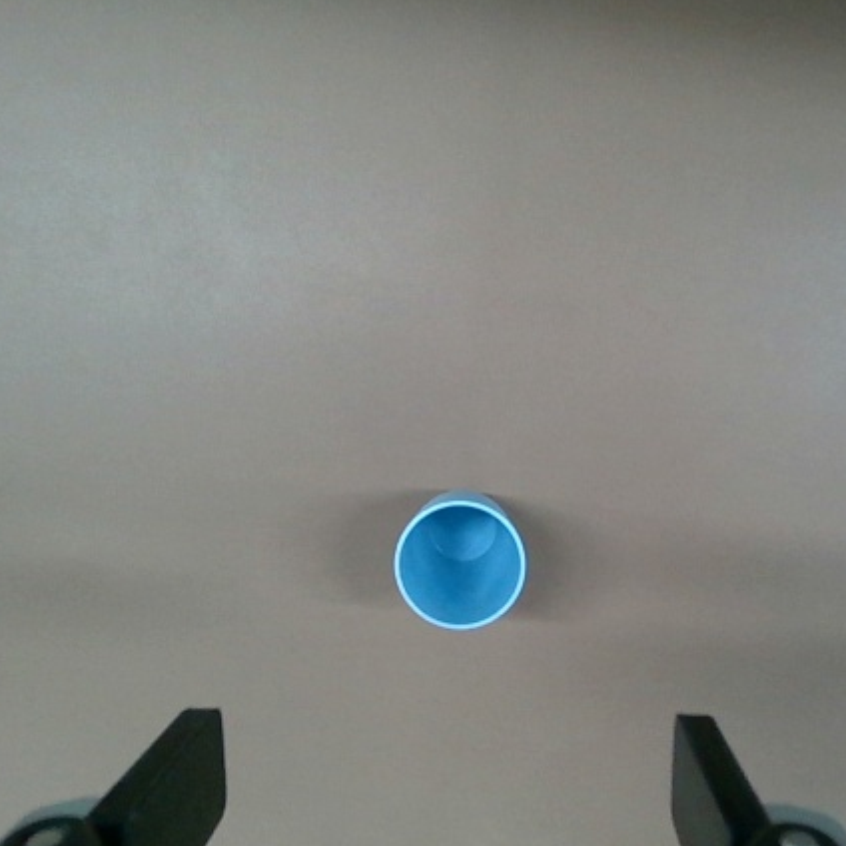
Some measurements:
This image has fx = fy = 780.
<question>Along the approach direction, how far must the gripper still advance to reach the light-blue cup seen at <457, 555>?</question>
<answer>about 15.6 in</answer>
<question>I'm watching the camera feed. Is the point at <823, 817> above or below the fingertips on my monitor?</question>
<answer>below</answer>
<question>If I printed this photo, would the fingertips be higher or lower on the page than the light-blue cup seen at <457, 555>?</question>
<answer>lower</answer>
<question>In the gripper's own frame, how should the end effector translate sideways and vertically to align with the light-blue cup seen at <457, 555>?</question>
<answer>left 0.8 in / down 2.5 in</answer>
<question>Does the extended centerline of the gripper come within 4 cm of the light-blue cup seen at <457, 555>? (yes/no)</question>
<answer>no</answer>
